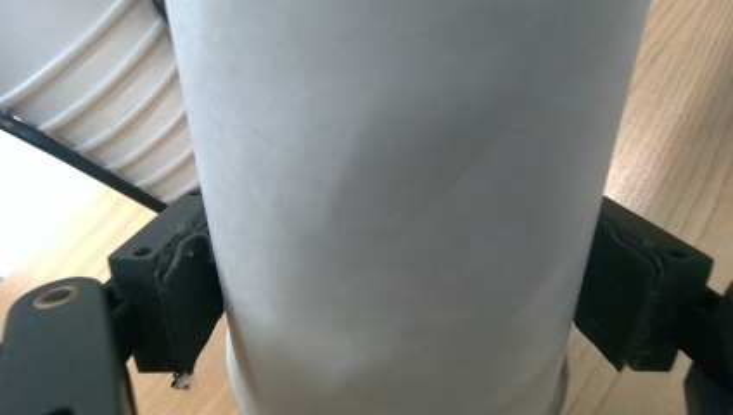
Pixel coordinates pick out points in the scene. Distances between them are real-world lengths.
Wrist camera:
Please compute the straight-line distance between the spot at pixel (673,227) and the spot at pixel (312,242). Roughly 14.4 cm.
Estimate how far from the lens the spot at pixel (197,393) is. Roughly 19.3 cm.
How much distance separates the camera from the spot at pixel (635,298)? Roughly 6.5 cm.
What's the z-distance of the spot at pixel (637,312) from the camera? Roughly 6.5 cm.
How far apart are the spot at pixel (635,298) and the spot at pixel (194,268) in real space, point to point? Roughly 8.2 cm.
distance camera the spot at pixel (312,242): Roughly 5.4 cm.
